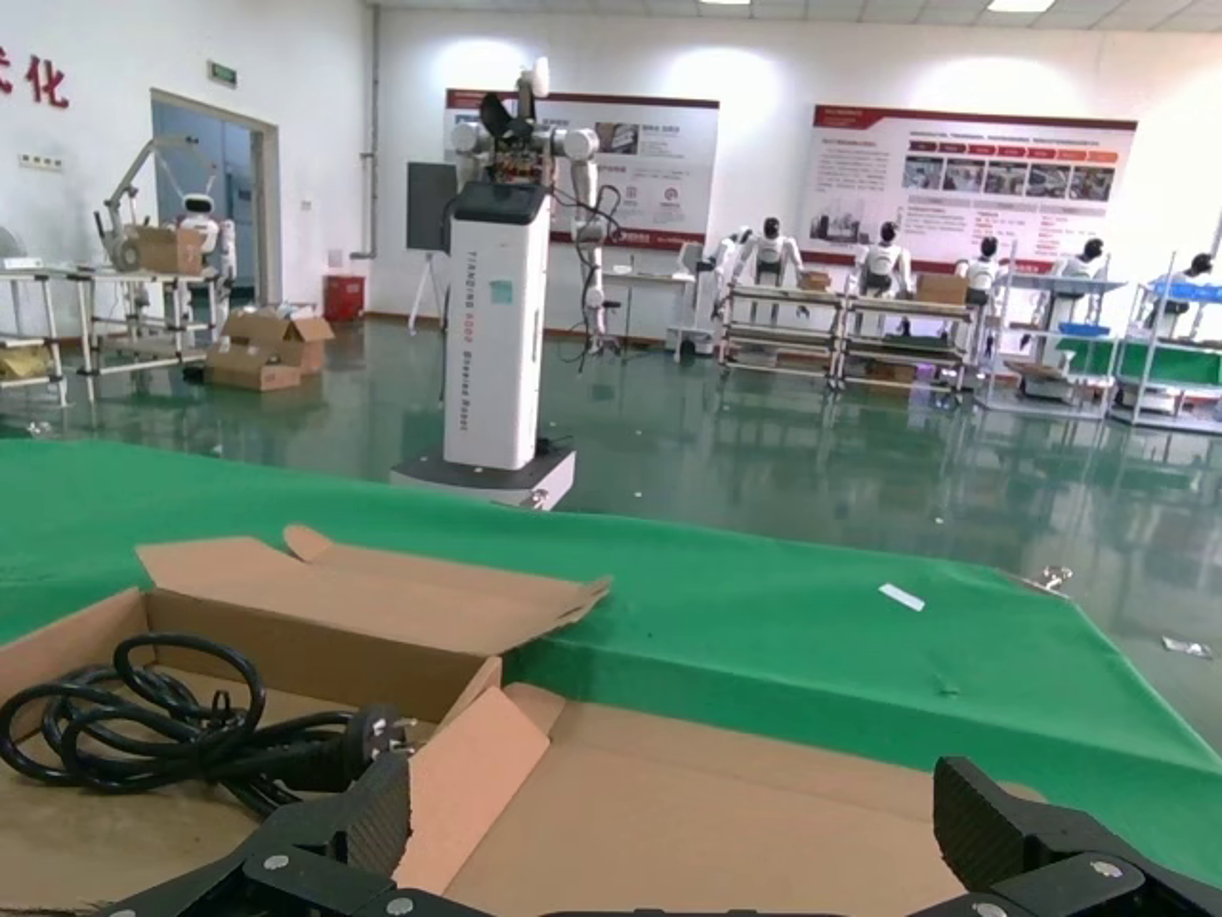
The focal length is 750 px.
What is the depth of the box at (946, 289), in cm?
541.8
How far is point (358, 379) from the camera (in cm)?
511.8
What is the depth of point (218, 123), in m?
5.74
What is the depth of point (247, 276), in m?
6.24
